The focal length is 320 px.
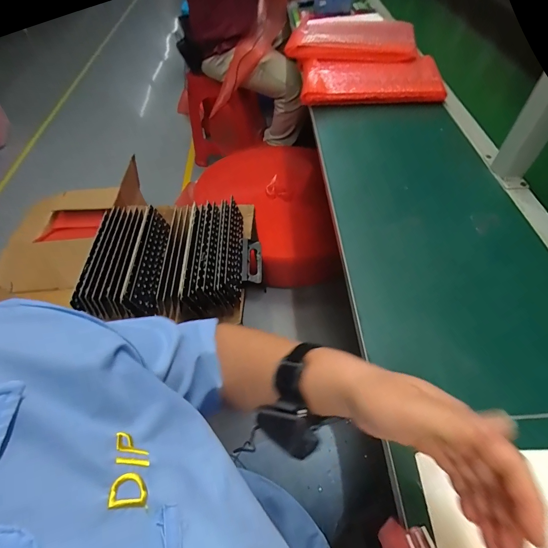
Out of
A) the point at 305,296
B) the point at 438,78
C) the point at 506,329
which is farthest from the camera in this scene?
the point at 305,296

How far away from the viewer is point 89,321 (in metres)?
0.239

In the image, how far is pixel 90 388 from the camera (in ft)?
0.686

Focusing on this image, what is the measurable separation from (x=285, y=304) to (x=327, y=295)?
190 millimetres

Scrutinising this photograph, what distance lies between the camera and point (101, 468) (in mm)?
187

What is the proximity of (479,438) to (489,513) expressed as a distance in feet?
0.241

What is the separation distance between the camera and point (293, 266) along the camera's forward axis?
1.248m

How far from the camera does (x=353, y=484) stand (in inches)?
22.02

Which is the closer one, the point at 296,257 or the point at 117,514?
the point at 117,514

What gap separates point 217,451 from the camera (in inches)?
10.12

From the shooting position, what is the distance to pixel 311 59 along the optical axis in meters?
0.836

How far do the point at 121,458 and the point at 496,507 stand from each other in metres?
0.256

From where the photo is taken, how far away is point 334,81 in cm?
76.0

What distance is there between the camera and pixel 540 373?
390 millimetres

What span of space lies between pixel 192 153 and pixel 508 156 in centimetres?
190.5

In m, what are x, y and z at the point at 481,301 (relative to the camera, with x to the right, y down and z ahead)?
(0.290, 0.038, 0.445)

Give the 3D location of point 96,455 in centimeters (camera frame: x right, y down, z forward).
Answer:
(-10.6, 10.9, 19.0)

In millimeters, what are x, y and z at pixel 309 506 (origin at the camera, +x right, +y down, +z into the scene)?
(55, 367, 501)

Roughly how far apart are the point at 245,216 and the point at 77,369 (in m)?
0.782

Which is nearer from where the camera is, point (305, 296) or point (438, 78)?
point (438, 78)

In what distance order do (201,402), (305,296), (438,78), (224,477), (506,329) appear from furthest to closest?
(305,296) → (438,78) → (506,329) → (201,402) → (224,477)

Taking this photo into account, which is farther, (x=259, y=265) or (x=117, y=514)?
(x=259, y=265)

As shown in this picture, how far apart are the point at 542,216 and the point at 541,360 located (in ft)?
0.857
